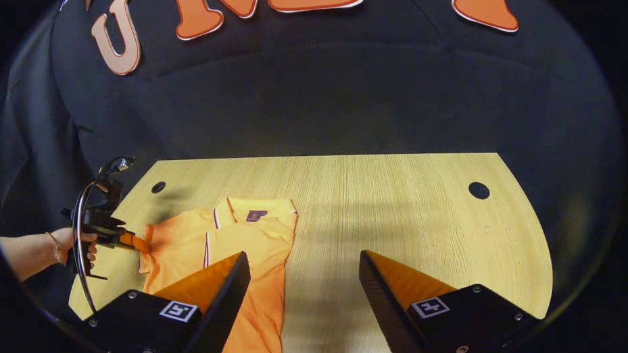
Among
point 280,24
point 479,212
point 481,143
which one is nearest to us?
point 280,24

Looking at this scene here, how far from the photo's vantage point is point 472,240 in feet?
0.997

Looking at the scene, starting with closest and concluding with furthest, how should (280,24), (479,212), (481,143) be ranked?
(280,24) < (479,212) < (481,143)

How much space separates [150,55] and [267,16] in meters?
0.321

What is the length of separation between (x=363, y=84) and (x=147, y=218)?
0.656 meters

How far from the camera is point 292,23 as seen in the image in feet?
0.927

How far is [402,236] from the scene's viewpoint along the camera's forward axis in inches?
13.80

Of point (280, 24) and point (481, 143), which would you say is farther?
point (481, 143)

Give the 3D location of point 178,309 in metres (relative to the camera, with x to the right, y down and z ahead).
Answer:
(-0.056, 0.066, 0.062)

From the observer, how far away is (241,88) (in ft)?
1.358

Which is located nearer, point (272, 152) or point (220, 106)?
point (220, 106)

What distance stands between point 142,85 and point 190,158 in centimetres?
33.4

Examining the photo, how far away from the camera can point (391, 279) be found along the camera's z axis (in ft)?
0.345

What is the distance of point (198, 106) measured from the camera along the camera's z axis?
467 millimetres

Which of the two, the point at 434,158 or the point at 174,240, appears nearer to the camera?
the point at 174,240

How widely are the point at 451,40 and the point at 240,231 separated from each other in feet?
1.885

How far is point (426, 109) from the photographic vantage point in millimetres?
400

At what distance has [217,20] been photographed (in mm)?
270

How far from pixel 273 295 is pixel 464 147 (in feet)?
1.882

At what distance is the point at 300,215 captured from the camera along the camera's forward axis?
42.4 cm

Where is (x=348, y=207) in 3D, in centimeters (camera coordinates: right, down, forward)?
(6.9, 7.1, 42.5)

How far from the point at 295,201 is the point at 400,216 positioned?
0.219m

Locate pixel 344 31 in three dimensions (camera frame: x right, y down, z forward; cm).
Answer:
(5.8, -27.9, 28.8)
